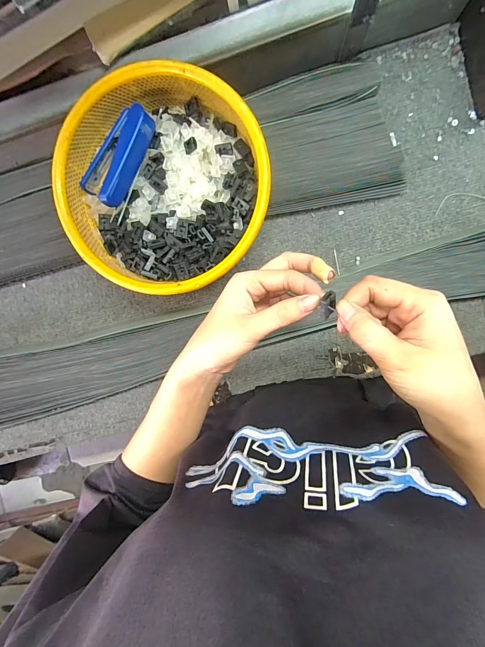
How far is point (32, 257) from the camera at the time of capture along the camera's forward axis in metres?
0.47

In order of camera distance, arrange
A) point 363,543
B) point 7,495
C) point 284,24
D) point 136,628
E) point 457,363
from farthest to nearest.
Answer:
point 7,495
point 284,24
point 457,363
point 363,543
point 136,628

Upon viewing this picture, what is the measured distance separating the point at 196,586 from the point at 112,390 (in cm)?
35.5

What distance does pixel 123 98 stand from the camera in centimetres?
36.6

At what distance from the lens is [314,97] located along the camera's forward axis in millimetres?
396

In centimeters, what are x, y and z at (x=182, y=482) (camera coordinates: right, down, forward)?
(-4.2, 11.0, 22.7)

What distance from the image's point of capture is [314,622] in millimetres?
158

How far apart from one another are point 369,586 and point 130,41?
1.682 feet

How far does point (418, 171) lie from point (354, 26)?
0.17 meters

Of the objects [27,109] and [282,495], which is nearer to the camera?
[282,495]

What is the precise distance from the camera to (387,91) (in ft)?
1.34

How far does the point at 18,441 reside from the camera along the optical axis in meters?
0.51

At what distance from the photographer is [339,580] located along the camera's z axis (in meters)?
0.17

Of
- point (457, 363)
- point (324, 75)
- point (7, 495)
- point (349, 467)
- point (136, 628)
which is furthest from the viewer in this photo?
point (7, 495)

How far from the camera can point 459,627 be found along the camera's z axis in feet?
0.48

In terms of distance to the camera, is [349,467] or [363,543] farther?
[349,467]

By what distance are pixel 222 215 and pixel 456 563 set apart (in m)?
0.34

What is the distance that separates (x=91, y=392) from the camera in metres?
0.48

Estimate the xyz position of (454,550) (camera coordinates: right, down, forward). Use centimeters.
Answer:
(11.0, 11.8, 17.0)

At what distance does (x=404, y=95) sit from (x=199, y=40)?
255mm

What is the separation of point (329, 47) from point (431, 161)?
0.599ft

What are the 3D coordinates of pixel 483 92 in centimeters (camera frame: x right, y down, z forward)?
(28.3, -27.1, 38.4)

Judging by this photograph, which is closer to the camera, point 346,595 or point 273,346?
point 346,595
